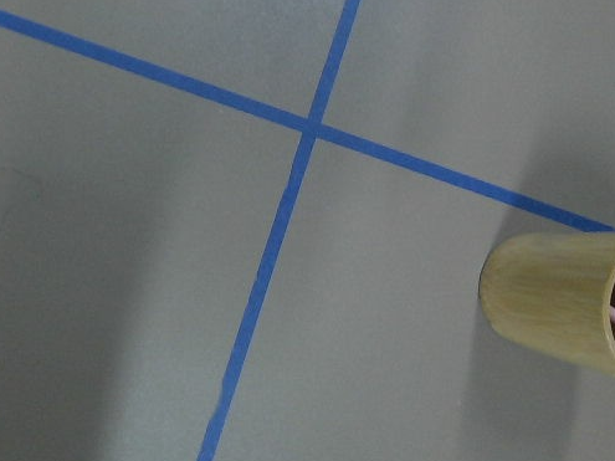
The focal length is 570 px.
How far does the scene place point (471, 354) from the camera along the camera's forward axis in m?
0.413

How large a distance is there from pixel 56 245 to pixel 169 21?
0.538 ft

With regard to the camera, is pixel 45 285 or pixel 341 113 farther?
pixel 341 113

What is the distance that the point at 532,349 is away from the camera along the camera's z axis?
16.60 inches

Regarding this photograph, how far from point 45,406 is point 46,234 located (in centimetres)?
10.9

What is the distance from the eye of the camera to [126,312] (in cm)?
37.4

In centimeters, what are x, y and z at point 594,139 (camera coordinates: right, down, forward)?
(21.5, -6.8, 42.9)

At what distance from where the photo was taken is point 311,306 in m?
0.394

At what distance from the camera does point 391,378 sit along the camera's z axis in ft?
1.324

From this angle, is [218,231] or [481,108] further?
[481,108]

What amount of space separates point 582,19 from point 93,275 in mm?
397

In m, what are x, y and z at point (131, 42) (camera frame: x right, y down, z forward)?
(-0.116, -0.124, 0.374)

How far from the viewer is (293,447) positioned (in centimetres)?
39.2

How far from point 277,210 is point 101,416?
174 millimetres

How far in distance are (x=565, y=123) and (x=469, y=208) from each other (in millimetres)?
100

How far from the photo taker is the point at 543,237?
0.386 metres

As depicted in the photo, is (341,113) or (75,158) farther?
(341,113)

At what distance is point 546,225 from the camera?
0.423 metres

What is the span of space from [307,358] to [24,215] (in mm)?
206

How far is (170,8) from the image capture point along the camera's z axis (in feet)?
1.239

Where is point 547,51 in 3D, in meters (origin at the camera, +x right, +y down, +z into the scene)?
(0.178, -0.133, 0.423)
